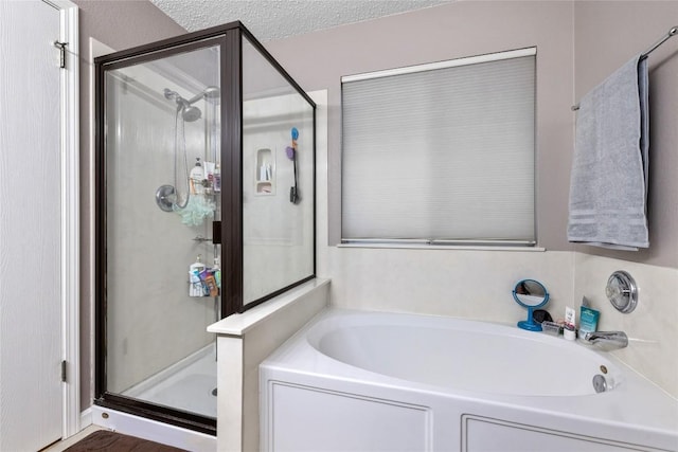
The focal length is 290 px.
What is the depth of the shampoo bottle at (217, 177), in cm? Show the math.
Edges: (217, 163), (216, 192)
True size: about 13.4 cm
Size in the image = sqrt((217 - 216)^2 + (192 - 163)^2) = 29 px
Depth = focal length * true size / size in the image = 290 * 13.4 / 29 = 134.0 cm
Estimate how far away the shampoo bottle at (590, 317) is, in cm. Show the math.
Edges: (586, 297), (583, 338)
True size: about 20.0 cm
Size in the image = sqrt((586 - 583)^2 + (338 - 297)^2) = 41 px
Depth = focal length * true size / size in the image = 290 * 20.0 / 41 = 141.5 cm
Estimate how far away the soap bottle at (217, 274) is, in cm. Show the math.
Edges: (218, 255), (218, 289)
True size: about 16.4 cm
Size in the image = 289 - 255 = 34 px
Depth = focal length * true size / size in the image = 290 * 16.4 / 34 = 139.9 cm
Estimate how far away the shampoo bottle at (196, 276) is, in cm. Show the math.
Edges: (197, 254), (195, 297)
True size: about 25.5 cm
Size in the image = sqrt((197 - 195)^2 + (297 - 254)^2) = 43 px
Depth = focal length * true size / size in the image = 290 * 25.5 / 43 = 172.0 cm
